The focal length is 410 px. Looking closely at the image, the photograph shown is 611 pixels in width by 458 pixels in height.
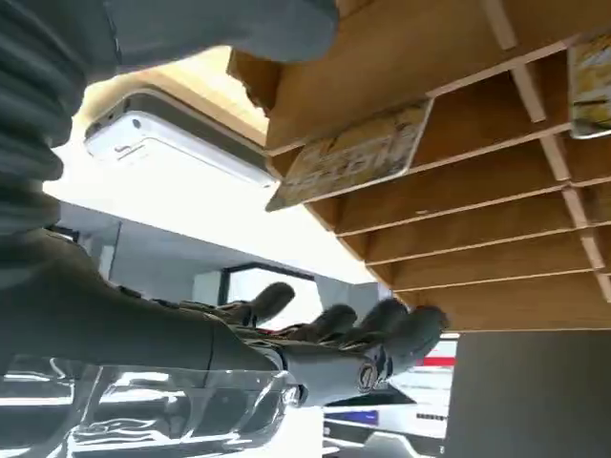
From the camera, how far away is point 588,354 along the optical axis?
0.245 m

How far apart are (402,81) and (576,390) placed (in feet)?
0.753

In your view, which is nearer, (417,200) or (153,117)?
(417,200)

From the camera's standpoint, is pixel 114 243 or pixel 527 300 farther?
pixel 114 243

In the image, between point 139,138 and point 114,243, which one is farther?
point 114,243

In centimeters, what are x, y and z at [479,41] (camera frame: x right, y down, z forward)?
(4.9, -5.3, 11.2)

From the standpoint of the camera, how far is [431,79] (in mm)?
119

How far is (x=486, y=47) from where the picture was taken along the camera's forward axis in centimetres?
10.9

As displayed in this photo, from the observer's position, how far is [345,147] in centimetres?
13.3

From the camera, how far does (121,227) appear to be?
307.2cm

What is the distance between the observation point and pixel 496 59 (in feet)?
0.348

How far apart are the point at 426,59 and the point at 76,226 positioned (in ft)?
10.996

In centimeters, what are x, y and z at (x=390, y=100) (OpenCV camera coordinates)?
(2.7, -4.0, 12.8)

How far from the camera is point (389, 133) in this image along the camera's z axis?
12.1 centimetres

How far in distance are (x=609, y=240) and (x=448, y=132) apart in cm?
7.8

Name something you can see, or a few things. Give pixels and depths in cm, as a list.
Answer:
- yellow card (354, 153): 12.7 cm
- sensor (174, 134): 26.5 cm

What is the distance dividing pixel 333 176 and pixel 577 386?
227mm

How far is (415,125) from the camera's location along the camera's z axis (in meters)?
0.115
